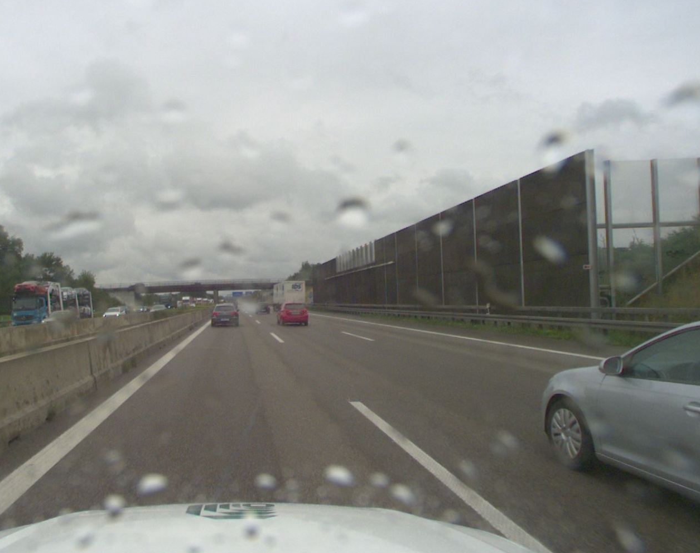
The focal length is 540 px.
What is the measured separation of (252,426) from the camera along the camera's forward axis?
20.8 feet

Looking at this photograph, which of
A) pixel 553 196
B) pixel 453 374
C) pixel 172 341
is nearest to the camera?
pixel 453 374

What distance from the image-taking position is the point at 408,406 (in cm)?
798

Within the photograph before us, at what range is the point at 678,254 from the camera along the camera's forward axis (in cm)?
2667

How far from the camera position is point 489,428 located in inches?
267

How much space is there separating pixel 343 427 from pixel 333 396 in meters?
2.20

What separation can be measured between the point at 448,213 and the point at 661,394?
33.5m

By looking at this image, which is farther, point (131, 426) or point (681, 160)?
point (681, 160)

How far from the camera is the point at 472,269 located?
1351 inches

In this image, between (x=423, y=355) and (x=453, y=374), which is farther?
(x=423, y=355)

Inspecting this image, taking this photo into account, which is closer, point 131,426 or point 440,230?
point 131,426

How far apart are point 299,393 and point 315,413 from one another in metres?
1.54

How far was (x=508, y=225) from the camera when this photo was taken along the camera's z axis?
30058 millimetres

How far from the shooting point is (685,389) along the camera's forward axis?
13.9ft

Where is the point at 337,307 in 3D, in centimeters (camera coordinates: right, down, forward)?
(-200, 385, 6815)

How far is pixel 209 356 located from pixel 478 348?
26.6 feet

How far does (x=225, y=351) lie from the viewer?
16030mm

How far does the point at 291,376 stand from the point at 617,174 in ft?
68.2

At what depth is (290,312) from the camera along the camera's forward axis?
32033mm

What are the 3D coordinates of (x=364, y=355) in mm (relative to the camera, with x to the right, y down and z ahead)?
(280, 2132, 15126)

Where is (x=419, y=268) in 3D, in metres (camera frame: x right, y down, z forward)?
(4.75, -0.56, 43.09)

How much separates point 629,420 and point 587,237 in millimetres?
20847

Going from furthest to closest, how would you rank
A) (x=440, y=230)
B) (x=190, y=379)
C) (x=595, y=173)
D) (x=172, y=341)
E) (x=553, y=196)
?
(x=440, y=230) > (x=553, y=196) > (x=595, y=173) > (x=172, y=341) > (x=190, y=379)
